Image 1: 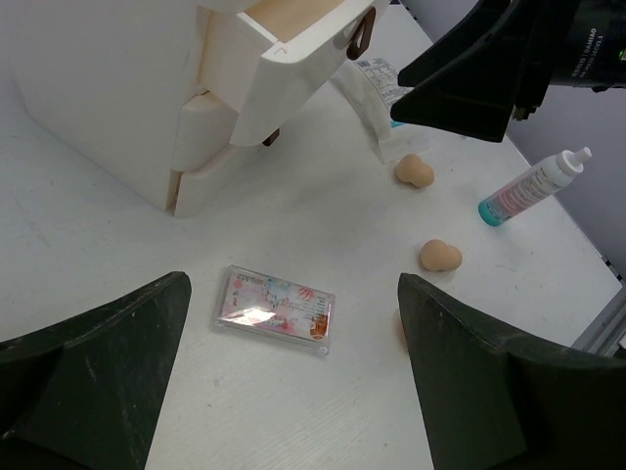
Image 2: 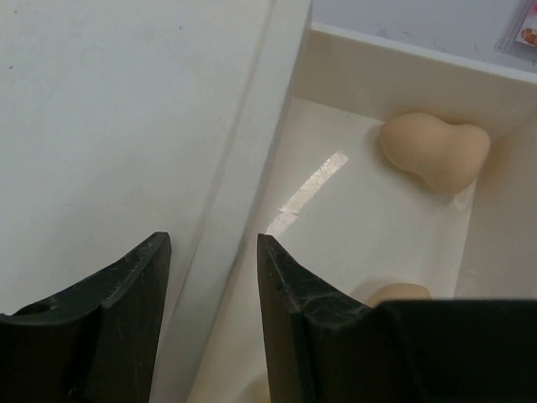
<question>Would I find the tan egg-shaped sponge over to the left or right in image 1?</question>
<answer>Right.</answer>
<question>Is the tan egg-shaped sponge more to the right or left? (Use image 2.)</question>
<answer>Right.</answer>
